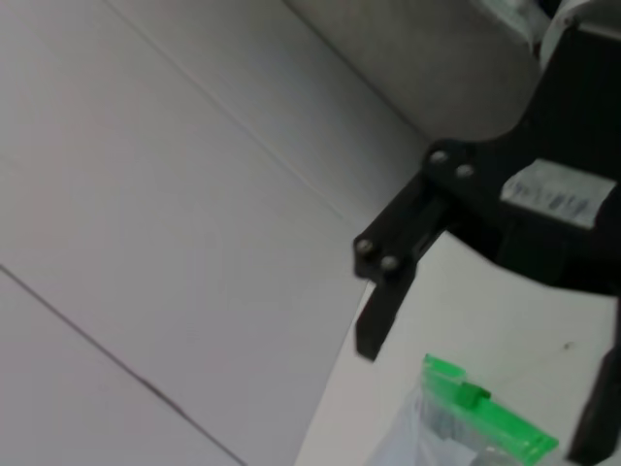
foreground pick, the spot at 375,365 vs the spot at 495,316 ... the spot at 495,316
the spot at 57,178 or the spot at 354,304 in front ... the spot at 57,178
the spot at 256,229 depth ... 28.1 inches
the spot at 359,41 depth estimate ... 40.9 inches
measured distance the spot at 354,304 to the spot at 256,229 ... 6.2 inches
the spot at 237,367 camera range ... 23.3 inches
